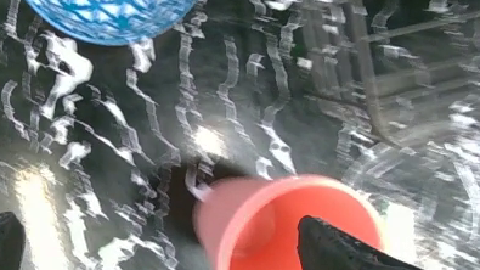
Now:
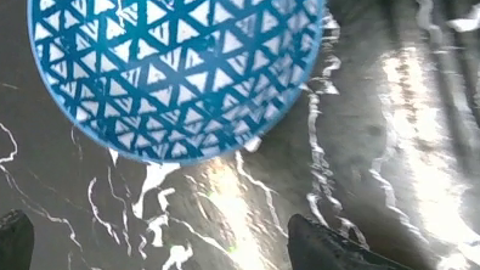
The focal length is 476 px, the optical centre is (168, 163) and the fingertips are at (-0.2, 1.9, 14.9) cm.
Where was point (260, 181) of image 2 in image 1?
[147, 95]
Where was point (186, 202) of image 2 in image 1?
[90, 108]
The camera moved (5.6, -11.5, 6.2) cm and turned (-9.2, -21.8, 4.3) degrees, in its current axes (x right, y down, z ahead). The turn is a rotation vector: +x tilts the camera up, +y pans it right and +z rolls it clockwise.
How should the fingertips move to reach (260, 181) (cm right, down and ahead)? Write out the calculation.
In image 1: (147, 95)
Lens distortion: small
With the camera's turn undone = (147, 95) rotated by (9.2, 21.8, -4.3) degrees = (329, 2)
Disparity in y = 2 - 181 = -179 px
Pixels from centre = 2 - 163 = -161 px
Depth = (focal length * move down - pixels from centre * move ahead) / disparity = (476 * (-11.5) - (-161) * 6.2) / (-179) = (-5474 - (-998.2)) / (-179) = -4475.8 / (-179) = 25.0 cm
Right of the camera = (x - centre x) * depth / focal length = (260 - 168) * 25.0 / 476 = 4.8 cm
Down from the camera = (y - centre y) * depth / focal length = (181 - 163) * 25.0 / 476 = 0.9 cm
From the fingertips = (right, down, depth) - fingertips = (4.8, 0.9, 25.0) - (-0.2, 1.9, 14.9) = (5.0, -1.0, 10.1) cm
Between the fingers? no
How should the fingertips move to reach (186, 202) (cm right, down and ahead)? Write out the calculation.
In image 1: (90, 108)
Lens distortion: small
With the camera's turn undone = (90, 108) rotated by (9.2, 21.8, -4.3) degrees = (267, 26)
Disparity in y = 26 - 202 = -176 px
Pixels from centre = 26 - 163 = -137 px
Depth = (focal length * move down - pixels from centre * move ahead) / disparity = (476 * (-11.5) - (-137) * 6.2) / (-176) = (-5474 - (-849.4)) / (-176) = -4624.6 / (-176) = 26.3 cm
Right of the camera = (x - centre x) * depth / focal length = (186 - 168) * 26.3 / 476 = 1.0 cm
Down from the camera = (y - centre y) * depth / focal length = (202 - 163) * 26.3 / 476 = 2.2 cm
From the fingertips = (right, down, depth) - fingertips = (1.0, 2.2, 26.3) - (-0.2, 1.9, 14.9) = (1.2, 0.3, 11.4) cm
Between the fingers? no
